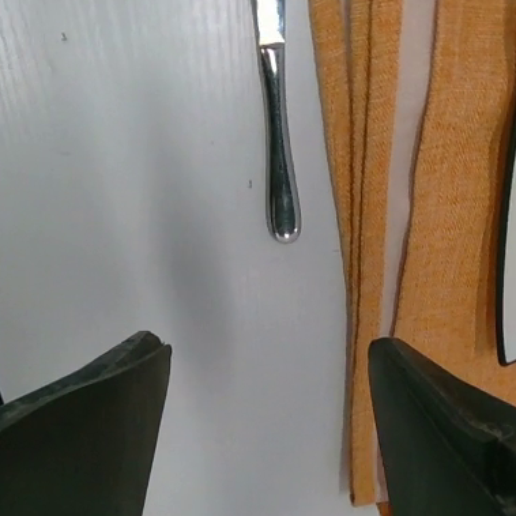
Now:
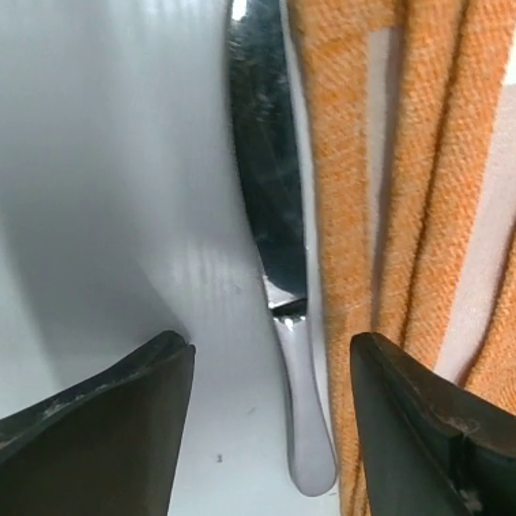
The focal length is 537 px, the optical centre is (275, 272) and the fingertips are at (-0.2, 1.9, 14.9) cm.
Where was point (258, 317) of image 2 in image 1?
[252, 50]
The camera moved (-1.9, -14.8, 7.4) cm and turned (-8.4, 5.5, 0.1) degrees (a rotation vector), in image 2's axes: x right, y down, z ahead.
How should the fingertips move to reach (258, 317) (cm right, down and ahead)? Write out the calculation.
Match in image 1: (252, 50)
Lens distortion: small
Without the rotation = (252, 50) rotated by (8.4, -5.5, -0.1) degrees = (196, -51)
Disparity in y = -51 − 317 = -368 px
Pixels from centre = -51 − 272 = -323 px
Depth = (focal length × move down − pixels from centre × move ahead) / disparity = (537 × (-14.8) − (-323) × 7.4) / (-368) = (-7947.6 − (-2390.2)) / (-368) = -5557.4 / (-368) = 15.1 cm
Right of the camera = (x − centre x) × depth / focal length = (258 − 275) × 15.1 / 537 = -0.5 cm
Down from the camera = (y − centre y) × depth / focal length = (317 − 272) × 15.1 / 537 = 1.3 cm
From the fingertips = (right, down, depth) − fingertips = (-0.5, 1.3, 15.1) − (-0.2, 1.9, 14.9) = (-0.3, -0.6, 0.2) cm
Between the fingers? maybe
